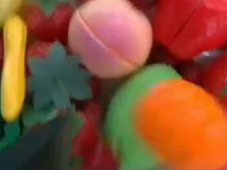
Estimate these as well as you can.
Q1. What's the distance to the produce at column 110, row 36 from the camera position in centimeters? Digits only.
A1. 19.8

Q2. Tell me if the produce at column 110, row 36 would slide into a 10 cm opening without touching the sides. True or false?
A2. true

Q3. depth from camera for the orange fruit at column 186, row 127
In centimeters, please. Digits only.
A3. 17.5

